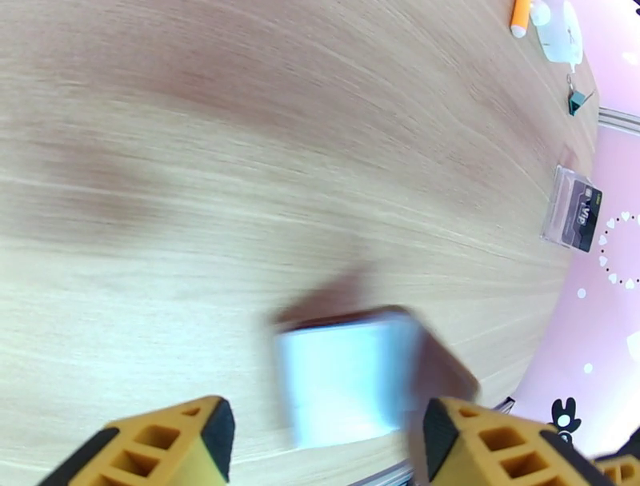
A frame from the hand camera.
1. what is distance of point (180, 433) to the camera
6.7 centimeters
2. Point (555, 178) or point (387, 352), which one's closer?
Point (387, 352)
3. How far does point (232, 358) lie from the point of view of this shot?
17.2 centimeters
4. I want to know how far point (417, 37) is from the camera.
17.1 centimeters
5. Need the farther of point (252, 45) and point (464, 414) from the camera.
Point (252, 45)
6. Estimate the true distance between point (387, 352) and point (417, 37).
18.6 centimeters
